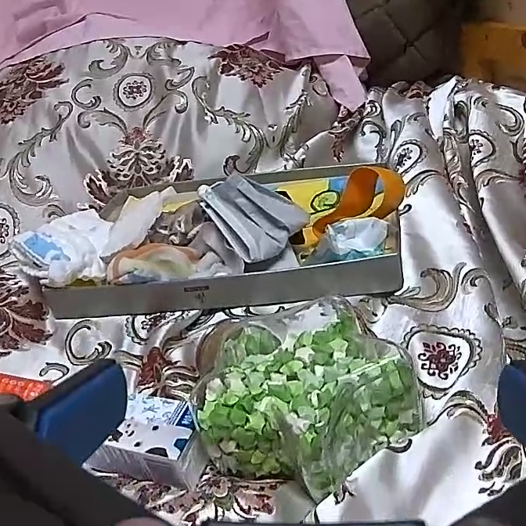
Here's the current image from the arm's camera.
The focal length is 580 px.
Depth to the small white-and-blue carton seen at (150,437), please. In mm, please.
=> 356
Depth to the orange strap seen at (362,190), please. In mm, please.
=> 573
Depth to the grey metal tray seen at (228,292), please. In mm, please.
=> 517
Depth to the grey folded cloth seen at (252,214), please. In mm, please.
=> 546
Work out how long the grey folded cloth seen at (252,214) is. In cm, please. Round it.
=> 10
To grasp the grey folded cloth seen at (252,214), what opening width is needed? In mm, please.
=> 67
